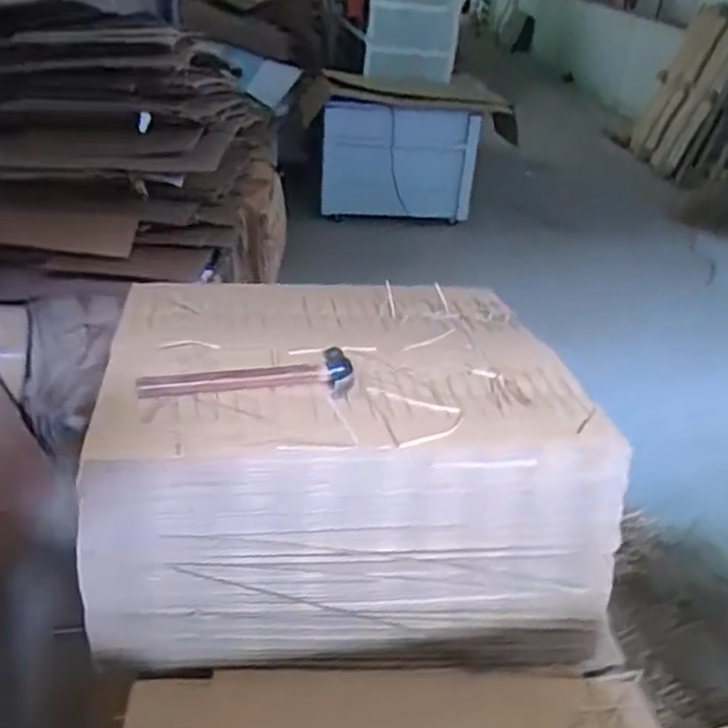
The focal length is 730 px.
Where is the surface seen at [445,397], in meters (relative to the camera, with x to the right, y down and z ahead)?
(0.096, 0.040, 0.861)

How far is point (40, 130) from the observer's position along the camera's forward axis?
187.0 centimetres

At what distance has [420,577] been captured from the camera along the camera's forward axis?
32.04 inches

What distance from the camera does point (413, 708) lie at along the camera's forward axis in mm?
851

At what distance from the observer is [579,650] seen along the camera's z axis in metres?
0.871

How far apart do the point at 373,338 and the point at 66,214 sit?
127.4 cm

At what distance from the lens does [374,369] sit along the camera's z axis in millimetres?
895

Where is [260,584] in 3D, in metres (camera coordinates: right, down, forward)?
(-0.112, 0.239, 0.788)

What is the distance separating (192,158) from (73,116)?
1.003 ft

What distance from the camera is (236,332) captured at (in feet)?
3.123

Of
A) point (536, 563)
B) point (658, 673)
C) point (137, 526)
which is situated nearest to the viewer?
point (137, 526)

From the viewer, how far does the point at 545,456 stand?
0.789 meters

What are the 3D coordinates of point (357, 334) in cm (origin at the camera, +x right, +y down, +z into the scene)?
(-0.9, -4.0, 97.0)

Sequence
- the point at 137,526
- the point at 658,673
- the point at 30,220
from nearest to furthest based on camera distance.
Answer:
the point at 137,526 → the point at 658,673 → the point at 30,220

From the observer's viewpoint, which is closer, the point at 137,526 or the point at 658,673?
the point at 137,526

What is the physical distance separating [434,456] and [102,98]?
4.680 ft

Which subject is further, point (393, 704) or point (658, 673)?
point (658, 673)

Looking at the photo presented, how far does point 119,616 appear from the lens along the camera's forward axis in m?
0.777

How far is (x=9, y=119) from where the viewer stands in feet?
6.089

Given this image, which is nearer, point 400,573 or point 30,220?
point 400,573

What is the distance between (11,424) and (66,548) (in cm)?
29.6

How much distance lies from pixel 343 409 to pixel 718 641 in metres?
1.523

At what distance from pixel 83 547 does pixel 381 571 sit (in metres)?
0.314
